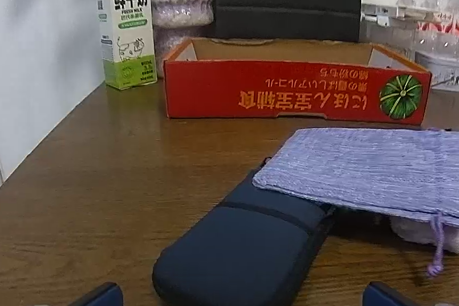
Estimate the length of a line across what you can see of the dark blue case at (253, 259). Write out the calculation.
Real size ≈ 6.6 cm
Endpoints: (191, 228), (301, 284)
Size in pixels = √((301 - 191)² + (284 - 228)²) = 123 px
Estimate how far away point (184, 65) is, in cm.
40.2
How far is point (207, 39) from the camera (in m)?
0.595
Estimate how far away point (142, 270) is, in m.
0.213
